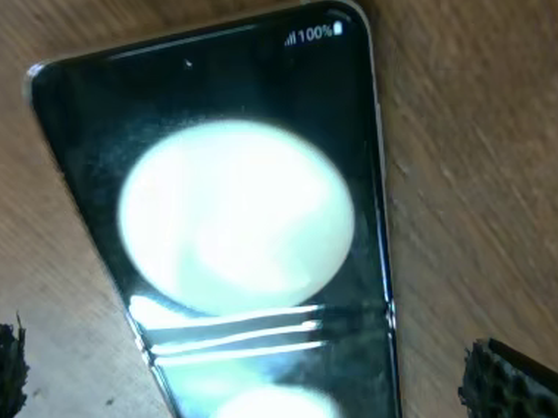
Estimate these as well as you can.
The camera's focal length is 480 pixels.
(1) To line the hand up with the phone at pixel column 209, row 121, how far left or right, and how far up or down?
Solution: 0.009 meters to the left, then 0.041 meters up
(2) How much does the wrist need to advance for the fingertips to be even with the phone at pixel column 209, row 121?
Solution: Around 0.029 meters
